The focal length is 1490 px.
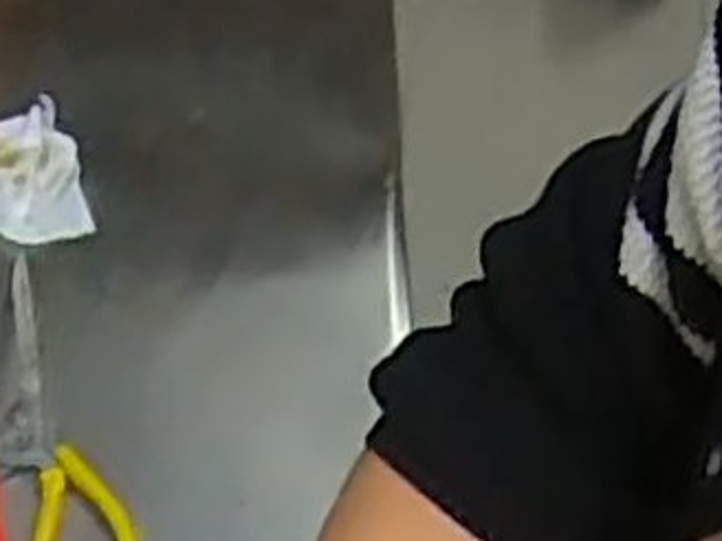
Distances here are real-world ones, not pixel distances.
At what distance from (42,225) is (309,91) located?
0.182 meters

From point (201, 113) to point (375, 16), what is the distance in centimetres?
13.5

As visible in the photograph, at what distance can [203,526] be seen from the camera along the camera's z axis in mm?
770

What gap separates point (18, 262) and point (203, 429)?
0.146 metres

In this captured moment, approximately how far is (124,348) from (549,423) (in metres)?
0.411

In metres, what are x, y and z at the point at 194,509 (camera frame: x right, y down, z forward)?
(-0.082, 0.120, 0.775)

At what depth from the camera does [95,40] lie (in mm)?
922

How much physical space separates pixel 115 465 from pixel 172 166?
0.192 metres

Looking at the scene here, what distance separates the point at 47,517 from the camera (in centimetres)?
77.6

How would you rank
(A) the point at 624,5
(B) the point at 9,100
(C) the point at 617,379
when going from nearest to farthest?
(C) the point at 617,379 < (B) the point at 9,100 < (A) the point at 624,5

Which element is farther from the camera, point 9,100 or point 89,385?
point 9,100

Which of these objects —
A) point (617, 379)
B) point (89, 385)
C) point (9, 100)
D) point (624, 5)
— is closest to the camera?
point (617, 379)

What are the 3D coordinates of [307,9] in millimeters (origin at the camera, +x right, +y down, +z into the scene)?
(-34, -166, 950)

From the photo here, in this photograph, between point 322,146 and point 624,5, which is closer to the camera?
point 322,146

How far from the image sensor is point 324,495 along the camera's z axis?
778mm

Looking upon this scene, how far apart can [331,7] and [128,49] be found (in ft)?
0.429

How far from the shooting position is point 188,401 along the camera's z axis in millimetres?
811

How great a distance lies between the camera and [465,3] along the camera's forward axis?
1.860 meters

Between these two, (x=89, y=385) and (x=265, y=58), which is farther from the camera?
(x=265, y=58)

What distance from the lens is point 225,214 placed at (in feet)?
2.870

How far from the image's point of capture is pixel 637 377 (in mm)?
441

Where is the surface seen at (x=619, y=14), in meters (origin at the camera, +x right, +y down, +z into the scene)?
(0.331, -0.329, 1.881)

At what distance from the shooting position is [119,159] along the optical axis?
0.885 m
